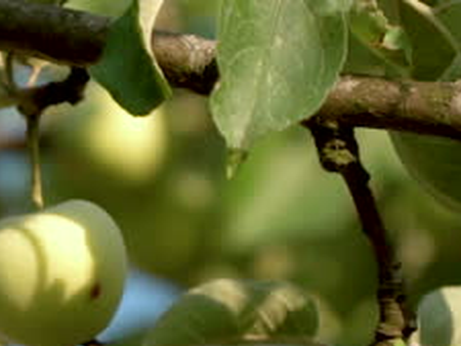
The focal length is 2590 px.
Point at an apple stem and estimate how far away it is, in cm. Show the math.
Location: (35, 158)
Opposite edges: (33, 113), (39, 207)
Size in pixels = √((39 − 33)² + (207 − 113)²) = 94 px
Real size ≈ 2.9 cm
Depth = focal length × real size / size in pixels = 2590 × 2.9 / 94 = 79.9 cm
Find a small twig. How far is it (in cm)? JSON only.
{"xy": [390, 293], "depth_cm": 75.0}
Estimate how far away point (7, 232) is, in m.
0.777
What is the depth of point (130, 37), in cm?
70.4
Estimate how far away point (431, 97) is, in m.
0.714
